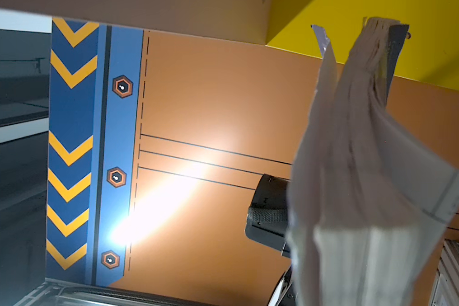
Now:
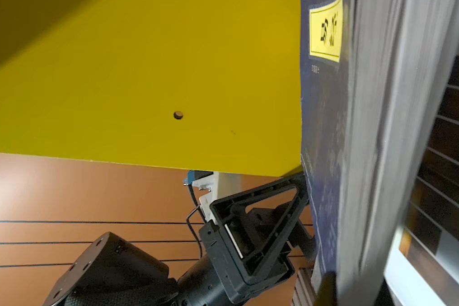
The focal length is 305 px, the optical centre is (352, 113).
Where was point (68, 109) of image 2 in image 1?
[345, 27]
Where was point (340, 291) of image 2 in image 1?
moved
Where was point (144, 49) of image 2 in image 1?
out of view
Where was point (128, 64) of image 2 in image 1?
out of view
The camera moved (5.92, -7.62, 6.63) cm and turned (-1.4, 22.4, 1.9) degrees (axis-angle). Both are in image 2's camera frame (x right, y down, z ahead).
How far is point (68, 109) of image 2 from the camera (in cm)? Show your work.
Match in image 1: (345, 27)
Lens distortion: small, but non-square pixels can throw off triangulation
Depth ≈ 18.6 cm
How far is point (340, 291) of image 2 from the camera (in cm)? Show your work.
Match in image 1: it moved, so can't triangulate
Depth ≈ 7.4 cm
